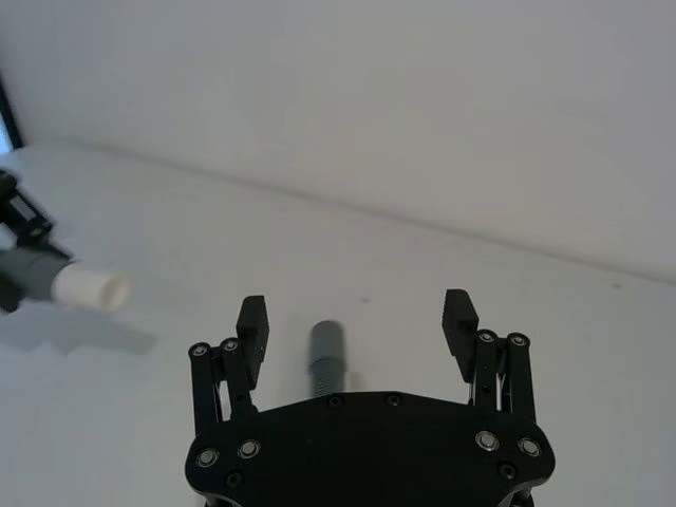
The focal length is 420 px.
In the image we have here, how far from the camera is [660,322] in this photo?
1.243ft

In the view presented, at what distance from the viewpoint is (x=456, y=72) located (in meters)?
0.375

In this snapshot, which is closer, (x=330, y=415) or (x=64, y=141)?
(x=330, y=415)

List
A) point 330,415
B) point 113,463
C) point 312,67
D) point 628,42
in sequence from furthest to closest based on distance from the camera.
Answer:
1. point 312,67
2. point 628,42
3. point 113,463
4. point 330,415

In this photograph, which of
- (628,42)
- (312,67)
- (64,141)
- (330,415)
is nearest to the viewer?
(330,415)

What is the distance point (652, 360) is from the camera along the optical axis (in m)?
0.343

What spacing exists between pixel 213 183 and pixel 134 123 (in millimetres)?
148

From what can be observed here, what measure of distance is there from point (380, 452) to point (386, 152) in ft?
1.259

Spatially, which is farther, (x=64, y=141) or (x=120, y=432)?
(x=64, y=141)

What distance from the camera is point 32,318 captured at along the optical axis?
0.325m

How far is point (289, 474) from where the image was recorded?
0.095 m

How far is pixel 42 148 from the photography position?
55.1cm

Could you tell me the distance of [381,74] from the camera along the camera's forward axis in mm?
401

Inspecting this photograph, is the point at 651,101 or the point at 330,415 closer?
the point at 330,415

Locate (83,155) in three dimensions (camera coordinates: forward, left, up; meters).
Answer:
(0.544, 0.339, 0.129)

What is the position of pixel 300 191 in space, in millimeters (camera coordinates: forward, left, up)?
(516, 49, 76)

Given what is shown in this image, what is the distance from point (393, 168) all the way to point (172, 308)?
266 mm

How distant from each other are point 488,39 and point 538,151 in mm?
113

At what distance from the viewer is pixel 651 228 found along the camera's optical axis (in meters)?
0.395

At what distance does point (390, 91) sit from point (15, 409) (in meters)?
0.394

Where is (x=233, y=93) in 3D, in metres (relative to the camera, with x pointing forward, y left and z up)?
(0.473, 0.121, 0.183)

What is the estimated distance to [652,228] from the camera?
1.295 ft

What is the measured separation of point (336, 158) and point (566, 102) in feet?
0.768
